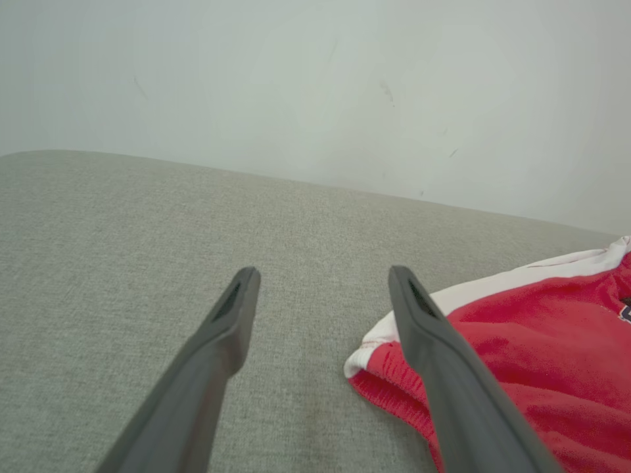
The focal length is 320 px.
[request] Locate the garment and estimate the distance from the camera (cm). Return JSON.
[reply] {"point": [552, 367], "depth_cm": 15.2}
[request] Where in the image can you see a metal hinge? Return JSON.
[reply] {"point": null}
